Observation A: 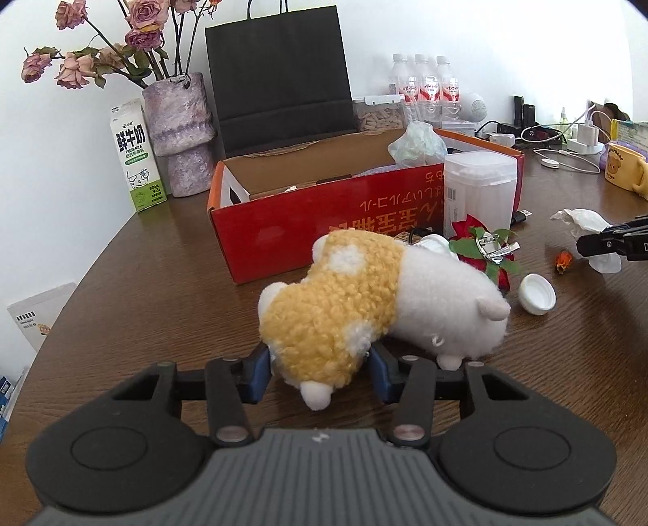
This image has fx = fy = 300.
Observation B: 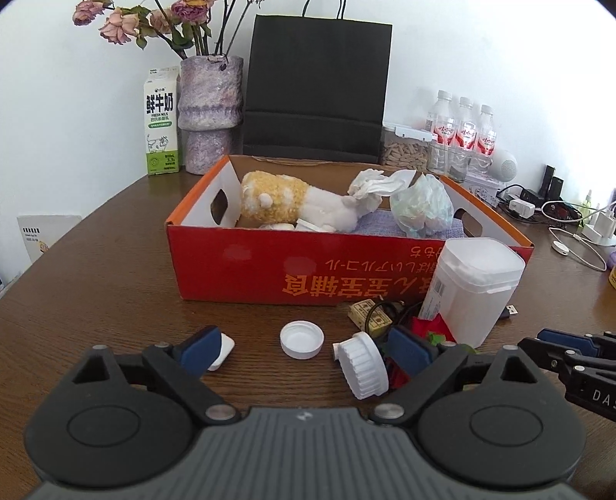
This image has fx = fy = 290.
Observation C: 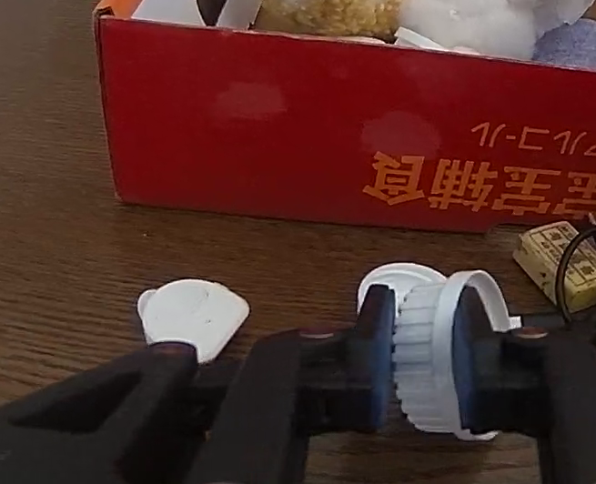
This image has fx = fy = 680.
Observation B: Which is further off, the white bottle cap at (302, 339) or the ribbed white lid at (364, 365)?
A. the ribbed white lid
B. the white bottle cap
B
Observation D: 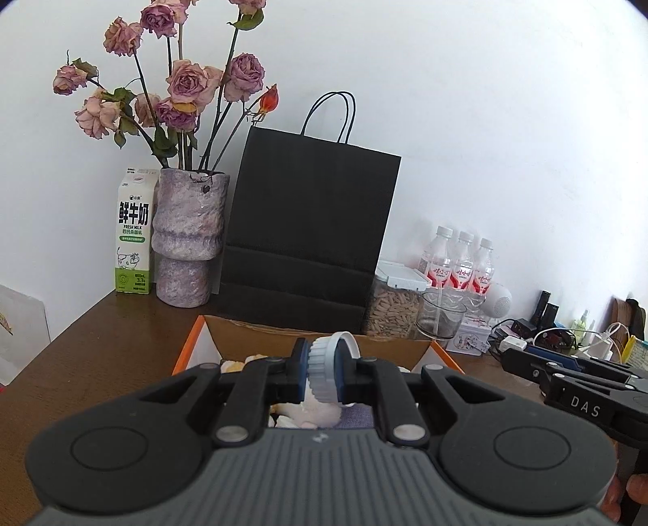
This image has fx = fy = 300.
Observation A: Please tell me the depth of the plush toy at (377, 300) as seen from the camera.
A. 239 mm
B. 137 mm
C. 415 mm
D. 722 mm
B
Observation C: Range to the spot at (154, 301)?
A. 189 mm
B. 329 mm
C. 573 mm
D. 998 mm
A
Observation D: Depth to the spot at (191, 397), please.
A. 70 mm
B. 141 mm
A
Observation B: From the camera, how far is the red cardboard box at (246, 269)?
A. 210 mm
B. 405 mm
A
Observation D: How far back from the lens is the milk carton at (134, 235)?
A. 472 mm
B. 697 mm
A
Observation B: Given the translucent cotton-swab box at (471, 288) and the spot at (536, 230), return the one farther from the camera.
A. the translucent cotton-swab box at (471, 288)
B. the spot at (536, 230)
B
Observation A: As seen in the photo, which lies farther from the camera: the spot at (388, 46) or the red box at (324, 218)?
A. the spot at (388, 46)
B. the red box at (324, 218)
A
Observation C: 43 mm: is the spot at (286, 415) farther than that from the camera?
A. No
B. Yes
B
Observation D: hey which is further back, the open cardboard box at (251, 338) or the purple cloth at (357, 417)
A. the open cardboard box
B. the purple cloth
A
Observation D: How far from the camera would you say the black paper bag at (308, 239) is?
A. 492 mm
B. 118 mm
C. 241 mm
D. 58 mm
A
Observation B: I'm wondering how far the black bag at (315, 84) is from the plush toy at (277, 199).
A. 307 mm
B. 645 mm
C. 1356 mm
A
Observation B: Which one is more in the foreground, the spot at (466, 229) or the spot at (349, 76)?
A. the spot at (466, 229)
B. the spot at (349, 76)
A
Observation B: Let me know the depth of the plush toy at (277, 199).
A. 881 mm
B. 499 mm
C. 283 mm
C
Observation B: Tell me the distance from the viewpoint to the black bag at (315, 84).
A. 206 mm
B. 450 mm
B
